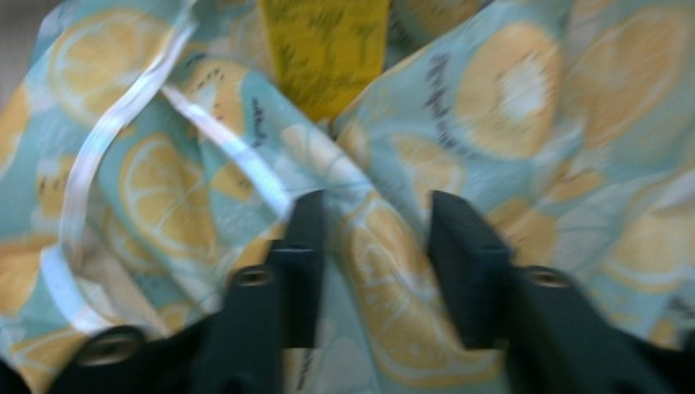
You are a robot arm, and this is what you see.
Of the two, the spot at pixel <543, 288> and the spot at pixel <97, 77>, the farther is the spot at pixel <97, 77>.
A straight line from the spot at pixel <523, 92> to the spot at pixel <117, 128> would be 6 inches long.
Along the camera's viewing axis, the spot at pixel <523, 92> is 5 inches out.
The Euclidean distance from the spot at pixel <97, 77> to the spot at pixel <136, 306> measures 3 inches.
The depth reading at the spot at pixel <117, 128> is 5 inches.
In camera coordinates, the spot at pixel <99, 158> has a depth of 4 inches.
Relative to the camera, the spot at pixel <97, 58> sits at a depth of 5 inches.
